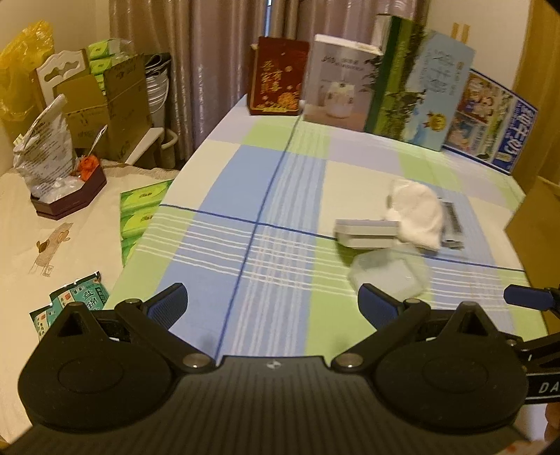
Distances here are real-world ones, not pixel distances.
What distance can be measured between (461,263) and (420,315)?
288 millimetres

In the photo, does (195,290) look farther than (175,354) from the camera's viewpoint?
Yes

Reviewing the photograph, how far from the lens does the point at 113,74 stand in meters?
0.712

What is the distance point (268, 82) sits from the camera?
46.9 centimetres

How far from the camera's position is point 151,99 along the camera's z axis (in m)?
1.117

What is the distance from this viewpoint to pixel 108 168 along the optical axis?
2.661 ft

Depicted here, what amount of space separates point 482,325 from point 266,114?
0.530 m

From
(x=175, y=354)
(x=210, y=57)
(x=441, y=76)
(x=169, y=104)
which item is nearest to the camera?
(x=175, y=354)

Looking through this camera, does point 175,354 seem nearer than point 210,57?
Yes

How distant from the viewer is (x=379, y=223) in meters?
0.248

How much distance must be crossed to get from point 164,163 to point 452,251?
1.467m

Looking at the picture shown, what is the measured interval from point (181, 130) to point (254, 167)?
51.98 inches

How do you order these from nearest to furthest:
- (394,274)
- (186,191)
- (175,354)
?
(175,354)
(394,274)
(186,191)

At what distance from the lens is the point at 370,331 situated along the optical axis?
219mm

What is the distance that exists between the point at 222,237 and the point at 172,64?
4.516 feet

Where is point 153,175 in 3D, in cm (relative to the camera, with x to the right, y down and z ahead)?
(-38.5, -15.0, 77.1)

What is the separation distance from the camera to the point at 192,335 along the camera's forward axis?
0.204m

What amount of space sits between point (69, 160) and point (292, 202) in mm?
842

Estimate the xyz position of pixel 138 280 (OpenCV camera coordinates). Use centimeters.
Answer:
(-13.6, 5.9, 23.5)

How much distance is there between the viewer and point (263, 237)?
291 millimetres

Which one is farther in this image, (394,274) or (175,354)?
(394,274)

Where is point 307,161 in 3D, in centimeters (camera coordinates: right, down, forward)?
(5.4, -9.6, 41.0)

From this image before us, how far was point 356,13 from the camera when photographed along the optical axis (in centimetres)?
94.3
